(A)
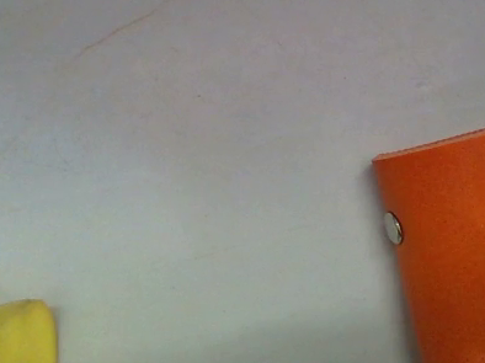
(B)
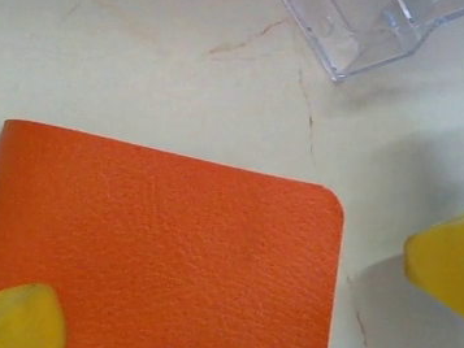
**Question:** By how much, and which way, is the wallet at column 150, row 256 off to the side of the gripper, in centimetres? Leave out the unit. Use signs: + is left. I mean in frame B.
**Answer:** 3.3

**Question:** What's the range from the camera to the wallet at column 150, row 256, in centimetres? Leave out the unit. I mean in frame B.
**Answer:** 10.1

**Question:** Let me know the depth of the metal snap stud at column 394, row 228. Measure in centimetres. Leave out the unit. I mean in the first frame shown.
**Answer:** 9.6

